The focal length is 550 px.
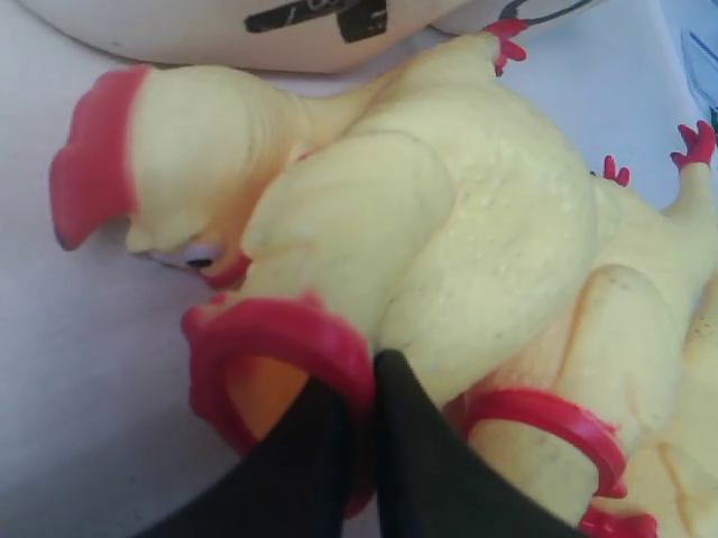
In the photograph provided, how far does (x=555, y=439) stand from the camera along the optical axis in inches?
6.74

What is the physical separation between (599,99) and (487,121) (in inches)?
16.14

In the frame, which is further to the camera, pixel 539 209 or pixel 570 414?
pixel 570 414

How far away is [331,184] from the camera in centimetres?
11.4

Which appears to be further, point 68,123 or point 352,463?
point 68,123

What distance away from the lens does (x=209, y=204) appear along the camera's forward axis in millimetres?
129

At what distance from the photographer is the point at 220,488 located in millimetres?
68

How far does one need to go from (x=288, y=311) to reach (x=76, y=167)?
0.197ft

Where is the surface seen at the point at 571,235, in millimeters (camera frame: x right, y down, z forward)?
(54, -2, 141)

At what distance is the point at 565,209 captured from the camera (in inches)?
5.53

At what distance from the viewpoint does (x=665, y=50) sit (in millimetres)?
773

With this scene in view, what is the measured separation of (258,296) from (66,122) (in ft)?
0.262

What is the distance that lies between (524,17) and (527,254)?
0.721 ft

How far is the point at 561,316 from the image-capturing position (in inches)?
7.42

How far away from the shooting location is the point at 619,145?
0.494 meters

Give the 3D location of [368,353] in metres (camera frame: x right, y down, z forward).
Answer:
(0.002, 0.021, 0.105)

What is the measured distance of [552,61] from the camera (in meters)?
0.428

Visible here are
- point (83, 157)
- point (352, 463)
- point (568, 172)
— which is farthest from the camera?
point (568, 172)

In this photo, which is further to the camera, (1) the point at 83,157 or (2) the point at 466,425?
(2) the point at 466,425

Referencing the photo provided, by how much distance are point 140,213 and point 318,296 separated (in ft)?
0.163

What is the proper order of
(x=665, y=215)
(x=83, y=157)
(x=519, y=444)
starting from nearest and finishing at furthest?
1. (x=83, y=157)
2. (x=519, y=444)
3. (x=665, y=215)

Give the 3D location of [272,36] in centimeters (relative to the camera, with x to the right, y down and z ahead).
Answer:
(-2.5, -6.1, 16.4)

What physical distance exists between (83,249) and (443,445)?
0.101 m
